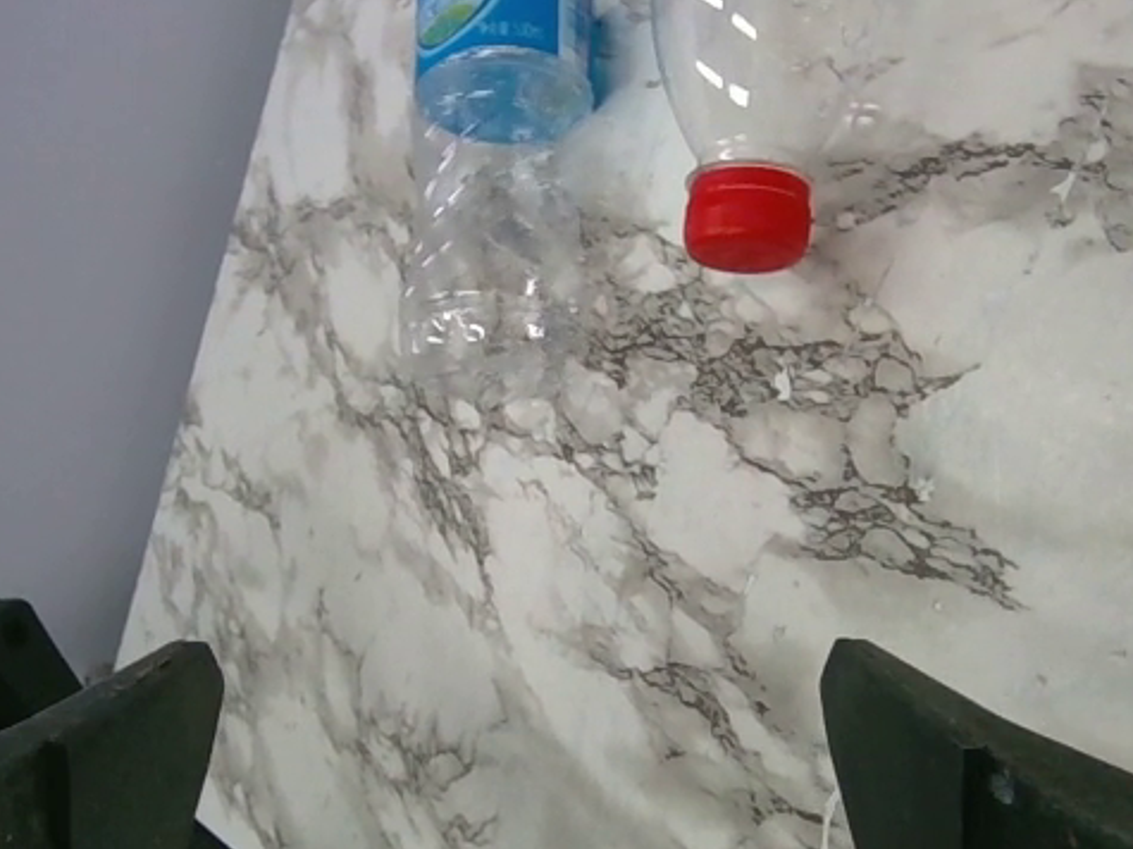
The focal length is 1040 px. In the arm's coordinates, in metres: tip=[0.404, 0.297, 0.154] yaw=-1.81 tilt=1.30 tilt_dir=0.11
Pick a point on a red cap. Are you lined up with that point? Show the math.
Red cap: at (745, 196)
Going straight down, the gripper lands at: (996, 703)
Gap right in the picture ~ -0.025 m
Gap up in the picture ~ 0.123 m
Picture right, in the arm's axes = (cos(yaw), sin(yaw)) = (cos(-1.81), sin(-1.81)) = (-0.237, -0.972)
Picture up, in the arm's axes = (-sin(yaw), cos(yaw)) = (0.972, -0.237)
Move = gap right * picture right + gap up * picture up = -0.025 * (-0.237, -0.972) + 0.123 * (0.972, -0.237) = (0.125, -0.005) m
Goal = tip + move = (0.404, 0.297) + (0.125, -0.005) = (0.529, 0.292) m
Length of the move = sqrt(0.125**2 + (-0.005)**2) = 0.125 m
Lined up (within 0.02 m)? 0.125 >= 0.02, so no
